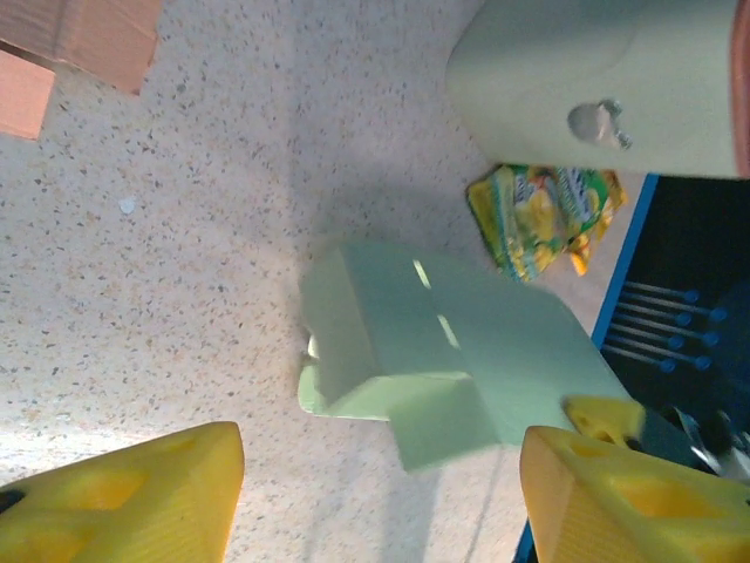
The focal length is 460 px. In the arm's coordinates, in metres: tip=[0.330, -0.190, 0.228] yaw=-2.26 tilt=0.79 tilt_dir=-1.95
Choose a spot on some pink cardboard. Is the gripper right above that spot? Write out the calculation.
Pink cardboard: pixel (93, 34)
Going straight down, the gripper lands at: (111, 271)
Error right in the picture ≈ 0.004 m
Error up in the picture ≈ 0.115 m
Picture right, in the arm's axes = (cos(yaw), sin(yaw)) = (cos(-2.26), sin(-2.26)) = (-0.636, -0.772)
Picture up, in the arm's axes = (-sin(yaw), cos(yaw)) = (0.772, -0.636)
Move = error right × picture right + error up × picture up = 0.004 × (-0.636, -0.772) + 0.115 × (0.772, -0.636) = (0.086, -0.076) m
New position = tip + move = (0.330, -0.190) + (0.086, -0.076) = (0.416, -0.266) m
Length of the move = √(0.086² + (-0.076)²) = 0.115 m
Lined up (within 0.02 m)? 0.115 ≥ 0.02, so no
